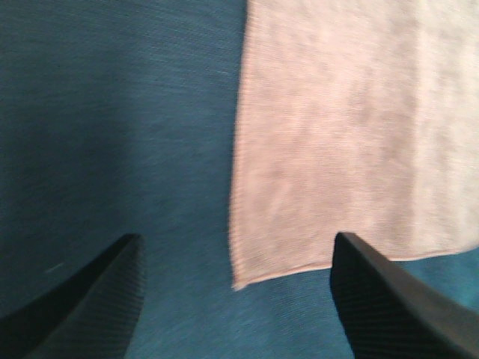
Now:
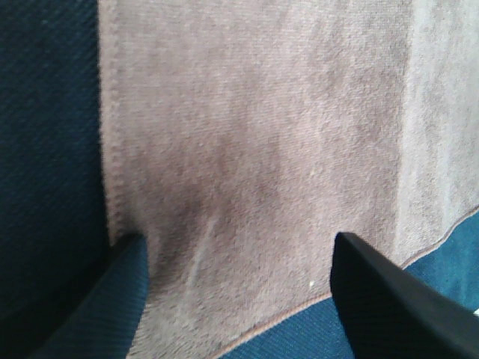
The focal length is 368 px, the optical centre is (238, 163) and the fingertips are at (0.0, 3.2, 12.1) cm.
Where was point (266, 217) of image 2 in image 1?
[319, 193]
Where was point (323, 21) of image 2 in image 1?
[359, 81]
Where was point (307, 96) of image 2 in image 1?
[347, 123]
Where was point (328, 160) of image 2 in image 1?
[362, 166]
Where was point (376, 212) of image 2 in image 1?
[397, 209]
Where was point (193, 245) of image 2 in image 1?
[277, 195]
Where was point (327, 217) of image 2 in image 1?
[361, 205]
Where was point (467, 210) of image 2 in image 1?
out of view
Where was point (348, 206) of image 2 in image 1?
[376, 201]
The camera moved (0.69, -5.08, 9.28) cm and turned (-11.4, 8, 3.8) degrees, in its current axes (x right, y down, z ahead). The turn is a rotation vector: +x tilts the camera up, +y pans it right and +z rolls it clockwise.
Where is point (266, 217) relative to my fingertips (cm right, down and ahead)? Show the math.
Match in image 1: (319, 193)
Lens distortion: small
With the camera's turn undone = (319, 193) rotated by (11.4, -8, -3.8) degrees = (266, 116)
Shift in y = 116 − 217 = -101 px
Pixels from centre = 116 − 163 = -47 px
Depth = (focal length × move down − pixels from centre × move ahead) ÷ shift = (368 × (-5.08) − (-47) × 9.28) ÷ (-101) = (-1869.44 − (-436.16)) ÷ (-101) = -1433.28 ÷ (-101) = 14.2 cm
Right of the camera = (x − centre x) × depth ÷ focal length = (266 − 238) × 14.2 ÷ 368 = 1.1 cm
Down from the camera = (y − centre y) × depth ÷ focal length = (217 − 163) × 14.2 ÷ 368 = 2.1 cm
From the fingertips = (right, down, depth) − fingertips = (1.1, 2.1, 14.2) − (0.0, 3.2, 12.1) = (1.1, -1.1, 2.1) cm
Would the fingertips close on that exact spot? no
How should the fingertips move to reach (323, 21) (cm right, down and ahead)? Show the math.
Match in image 1: (359, 81)
Lens distortion: small
With the camera's turn undone = (359, 81) rotated by (11.4, -8, -3.8) degrees = (302, -3)
Shift in y = -3 − 21 = -24 px
Pixels from centre = -3 − 163 = -166 px
Depth = (focal length × move down − pixels from centre × move ahead) ÷ shift = (368 × (-5.08) − (-166) × 9.28) ÷ (-24) = (-1869.44 − (-1540.48)) ÷ (-24) = -328.96 ÷ (-24) = 13.7 cm
Right of the camera = (x − centre x) × depth ÷ focal length = (323 − 238) × 13.7 ÷ 368 = 3.2 cm
Down from the camera = (y − centre y) × depth ÷ focal length = (21 − 163) × 13.7 ÷ 368 = -5.3 cm
From the fingertips = (right, down, depth) − fingertips = (3.2, -5.3, 13.7) − (0.0, 3.2, 12.1) = (3.2, -8.5, 1.6) cm
Would the fingertips close on that exact spot? no
